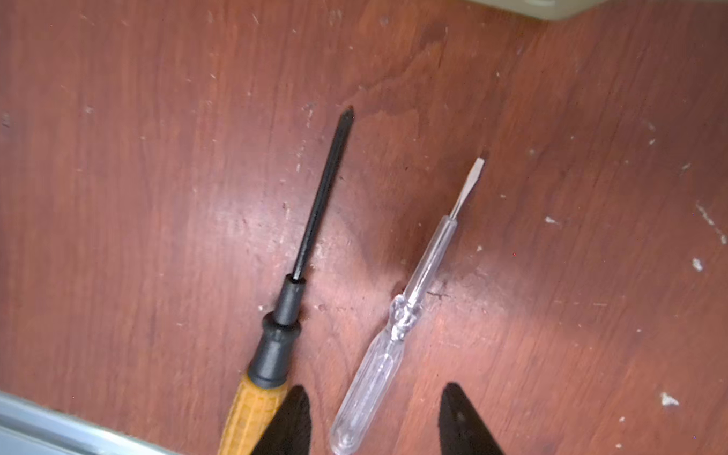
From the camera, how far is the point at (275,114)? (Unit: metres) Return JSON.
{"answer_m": 0.14}
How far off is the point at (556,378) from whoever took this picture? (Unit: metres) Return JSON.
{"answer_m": 0.15}
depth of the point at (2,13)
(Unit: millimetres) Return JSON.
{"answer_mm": 142}
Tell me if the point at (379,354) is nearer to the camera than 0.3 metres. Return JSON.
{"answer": true}
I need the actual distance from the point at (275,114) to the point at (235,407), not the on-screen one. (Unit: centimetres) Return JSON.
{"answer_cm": 11}
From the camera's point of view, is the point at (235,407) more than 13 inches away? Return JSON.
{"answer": false}
